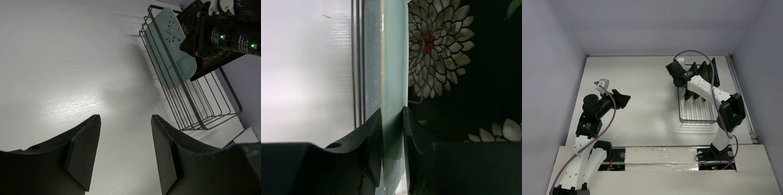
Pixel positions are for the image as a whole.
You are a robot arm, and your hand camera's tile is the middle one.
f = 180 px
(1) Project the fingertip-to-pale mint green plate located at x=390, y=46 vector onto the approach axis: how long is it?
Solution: Approx. 1.7 centimetres
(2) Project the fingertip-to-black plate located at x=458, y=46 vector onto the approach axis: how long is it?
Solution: Approx. 6.5 centimetres
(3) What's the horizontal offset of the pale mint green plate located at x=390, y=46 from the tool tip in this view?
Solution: 0.1 centimetres left
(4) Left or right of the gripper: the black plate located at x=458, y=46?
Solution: Right
